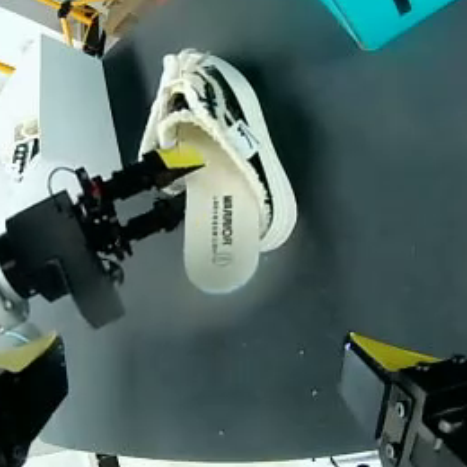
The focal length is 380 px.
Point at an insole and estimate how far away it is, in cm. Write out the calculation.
Pixel: (221, 223)
Opposite edges: (185, 210), (257, 207)
Size in pixels = √((257 − 185)² + (210 − 207)²) = 72 px
Real size ≈ 6.4 cm
Depth = focal length × real size / size in pixels = 380 × 6.4 / 72 = 33.8 cm
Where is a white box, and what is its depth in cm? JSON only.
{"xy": [49, 123], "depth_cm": 47.7}
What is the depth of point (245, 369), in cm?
36.2
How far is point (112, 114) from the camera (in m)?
0.602
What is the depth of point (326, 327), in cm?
31.7
